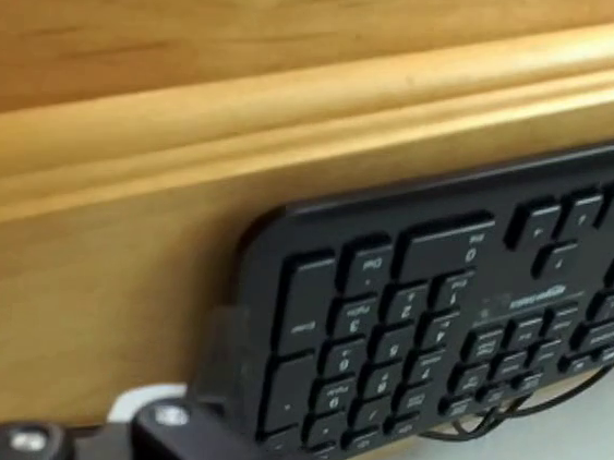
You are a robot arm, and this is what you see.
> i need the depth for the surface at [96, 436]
approximately 117 millimeters
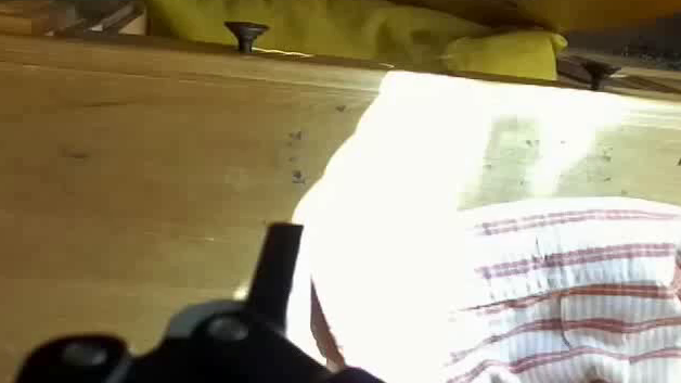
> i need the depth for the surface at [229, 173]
approximately 483 millimeters
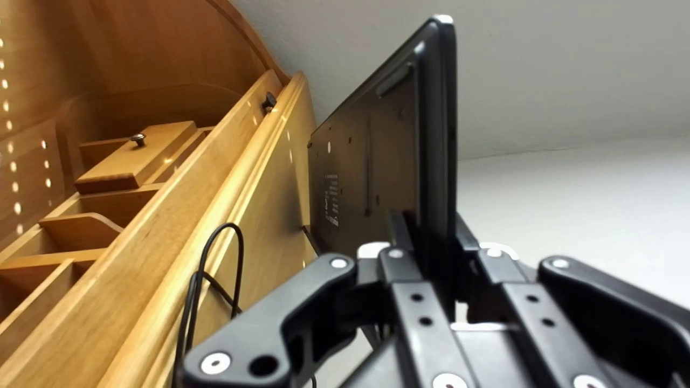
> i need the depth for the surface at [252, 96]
approximately 599 millimeters
